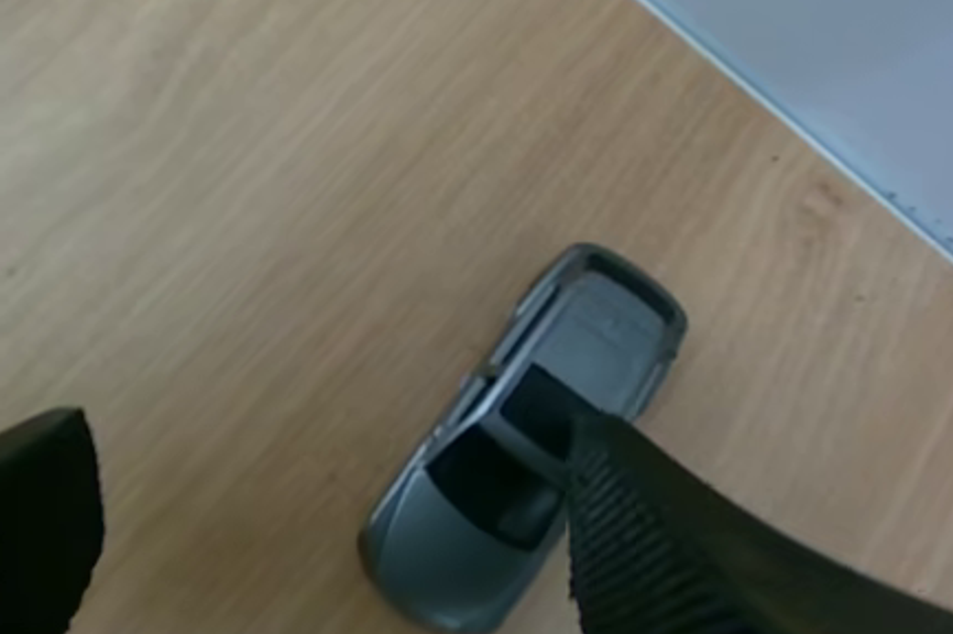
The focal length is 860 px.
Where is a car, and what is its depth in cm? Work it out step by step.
Location: (465, 525)
Edge pixels: (405, 612), (642, 273)
Size in pixels = √((642 - 405)² + (612 - 273)²) = 414 px
True size ≈ 6.5 cm
Distance = focal length · true size / size in pixels = 860 · 6.5 / 414 = 13.5 cm
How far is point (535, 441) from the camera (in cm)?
13.0
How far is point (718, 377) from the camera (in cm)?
15.7
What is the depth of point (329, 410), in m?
0.15
